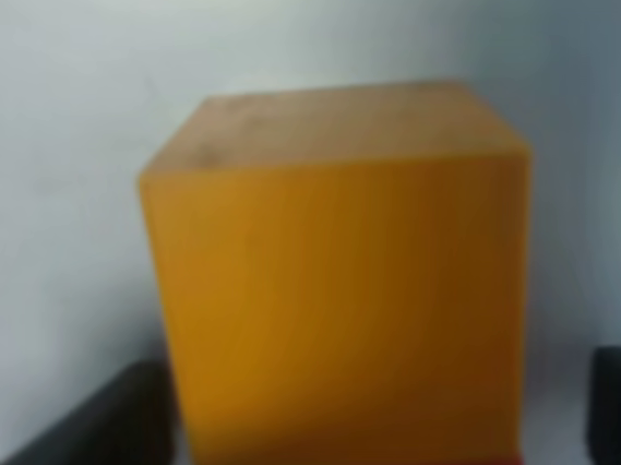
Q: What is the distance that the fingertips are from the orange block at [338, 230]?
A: 5.0 centimeters
